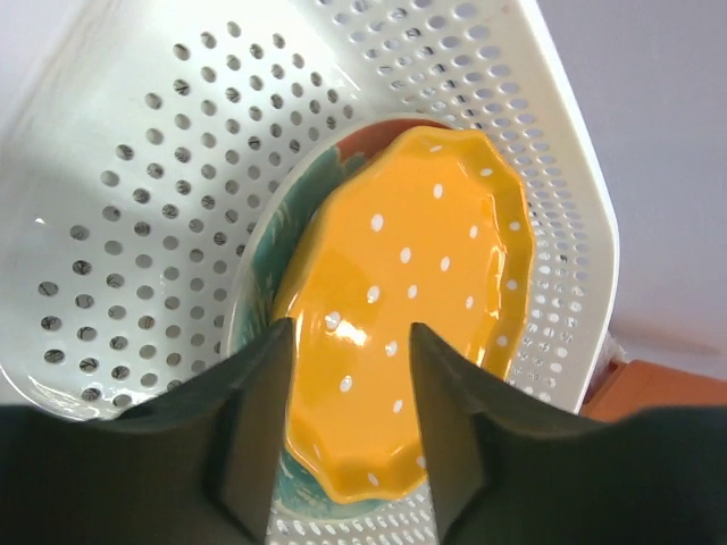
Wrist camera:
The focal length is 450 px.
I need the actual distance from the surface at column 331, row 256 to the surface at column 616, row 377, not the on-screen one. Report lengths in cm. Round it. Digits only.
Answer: 60
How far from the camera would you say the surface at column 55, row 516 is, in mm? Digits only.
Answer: 37
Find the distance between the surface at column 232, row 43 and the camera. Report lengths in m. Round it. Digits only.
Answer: 0.17
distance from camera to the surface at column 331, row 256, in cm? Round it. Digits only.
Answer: 18
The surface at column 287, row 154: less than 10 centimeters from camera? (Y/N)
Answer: N
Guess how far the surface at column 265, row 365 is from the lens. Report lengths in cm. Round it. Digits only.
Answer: 10
